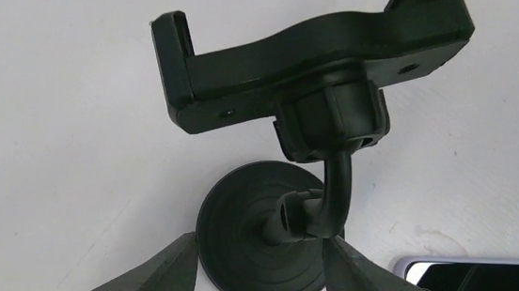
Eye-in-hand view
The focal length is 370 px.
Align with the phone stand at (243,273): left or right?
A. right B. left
B
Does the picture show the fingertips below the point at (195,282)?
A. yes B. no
B
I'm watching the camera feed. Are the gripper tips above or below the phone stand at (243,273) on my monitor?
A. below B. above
B
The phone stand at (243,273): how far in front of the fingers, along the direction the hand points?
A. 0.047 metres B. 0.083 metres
A
